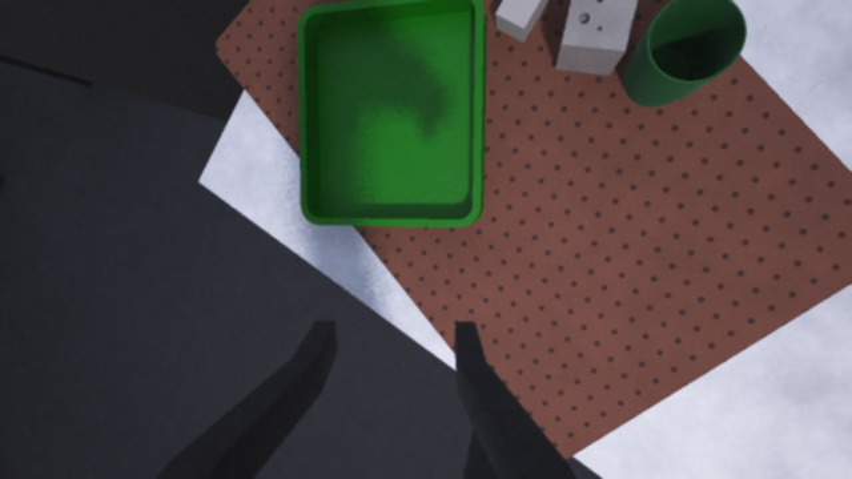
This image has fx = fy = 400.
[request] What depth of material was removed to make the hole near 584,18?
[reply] 8 mm
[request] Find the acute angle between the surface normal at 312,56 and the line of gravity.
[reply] 88°
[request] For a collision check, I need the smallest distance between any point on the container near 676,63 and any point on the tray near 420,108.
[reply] 126 mm
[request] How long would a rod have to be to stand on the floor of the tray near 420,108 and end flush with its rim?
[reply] 29 mm
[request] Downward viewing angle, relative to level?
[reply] 76°
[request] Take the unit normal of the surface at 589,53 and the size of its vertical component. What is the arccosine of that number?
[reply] 89°
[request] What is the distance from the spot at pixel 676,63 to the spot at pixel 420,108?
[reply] 243 mm
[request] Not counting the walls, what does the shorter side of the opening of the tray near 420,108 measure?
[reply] 176 mm
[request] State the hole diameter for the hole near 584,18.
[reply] 9 mm
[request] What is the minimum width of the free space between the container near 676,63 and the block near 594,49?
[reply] 9 mm
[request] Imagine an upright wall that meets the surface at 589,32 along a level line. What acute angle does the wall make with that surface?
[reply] 89°
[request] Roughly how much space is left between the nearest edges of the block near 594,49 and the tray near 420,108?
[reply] 68 mm
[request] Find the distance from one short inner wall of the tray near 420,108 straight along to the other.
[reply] 208 mm
